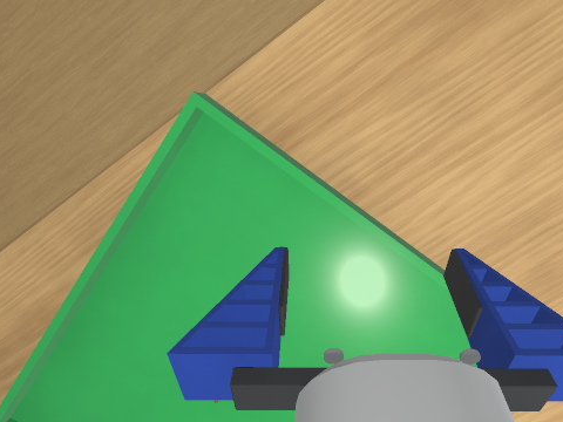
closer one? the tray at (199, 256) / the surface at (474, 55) the surface at (474, 55)
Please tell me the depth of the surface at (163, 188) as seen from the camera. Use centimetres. 22.0 centimetres
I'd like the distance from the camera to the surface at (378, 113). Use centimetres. 19.7 centimetres
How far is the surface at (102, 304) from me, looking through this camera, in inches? 9.6 inches
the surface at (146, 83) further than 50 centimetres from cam yes
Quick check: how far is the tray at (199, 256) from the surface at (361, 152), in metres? 0.115 metres
